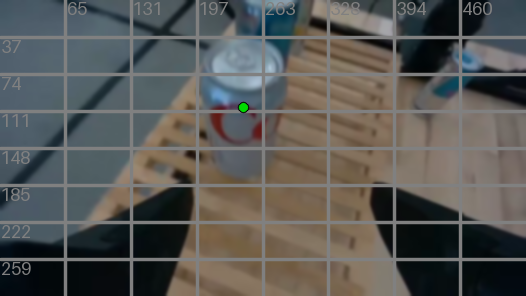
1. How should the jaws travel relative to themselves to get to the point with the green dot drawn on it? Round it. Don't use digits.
Two centimetres to the left / two centimetres up / eight centimetres forward.
